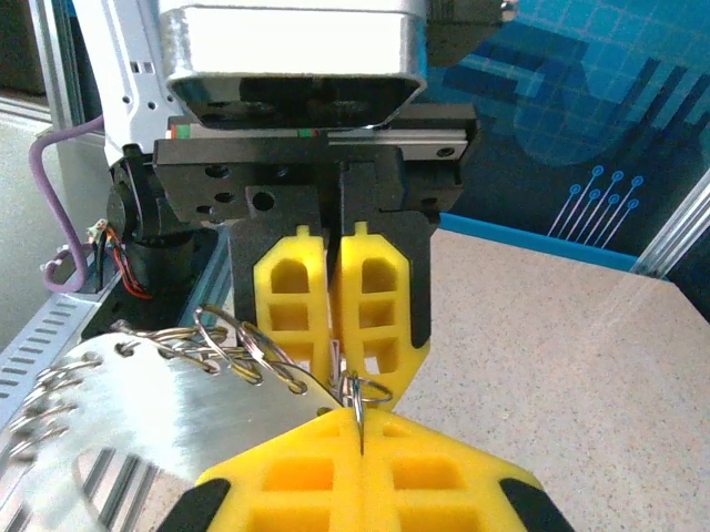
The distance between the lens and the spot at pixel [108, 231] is forty-one centimetres.
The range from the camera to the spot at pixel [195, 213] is fourteen centimetres.
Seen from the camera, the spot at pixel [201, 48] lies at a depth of six centimetres.
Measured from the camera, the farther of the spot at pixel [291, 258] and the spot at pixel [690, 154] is the spot at pixel [690, 154].
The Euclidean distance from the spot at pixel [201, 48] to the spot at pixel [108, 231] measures forty centimetres.
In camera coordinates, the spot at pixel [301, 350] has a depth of twelve centimetres.
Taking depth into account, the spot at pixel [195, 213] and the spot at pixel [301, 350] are six centimetres apart.
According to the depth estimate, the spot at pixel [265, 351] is eleven centimetres from the camera.
